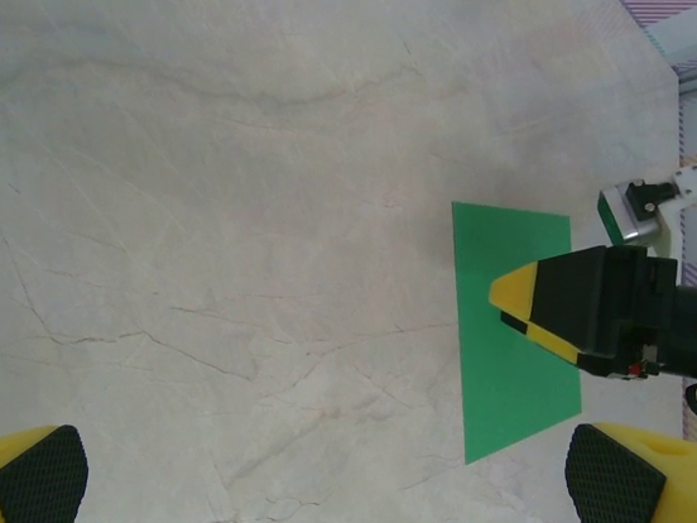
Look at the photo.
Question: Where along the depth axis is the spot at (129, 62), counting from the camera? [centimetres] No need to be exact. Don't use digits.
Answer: twenty-one centimetres

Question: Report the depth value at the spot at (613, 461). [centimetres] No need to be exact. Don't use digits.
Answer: eight centimetres

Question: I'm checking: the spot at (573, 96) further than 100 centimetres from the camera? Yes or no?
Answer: no

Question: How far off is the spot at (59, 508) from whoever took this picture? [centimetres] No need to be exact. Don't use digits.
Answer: eight centimetres

